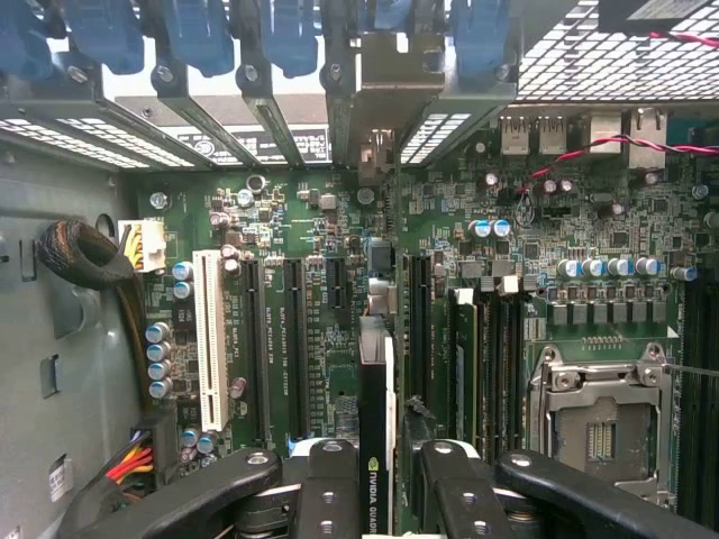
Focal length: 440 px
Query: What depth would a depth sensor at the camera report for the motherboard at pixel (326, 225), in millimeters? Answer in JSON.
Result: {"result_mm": 217}
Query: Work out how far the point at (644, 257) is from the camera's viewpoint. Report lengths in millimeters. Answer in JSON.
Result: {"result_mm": 224}
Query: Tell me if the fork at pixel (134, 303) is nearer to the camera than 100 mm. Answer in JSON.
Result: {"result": null}
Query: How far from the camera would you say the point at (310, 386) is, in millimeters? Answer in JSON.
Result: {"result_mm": 223}
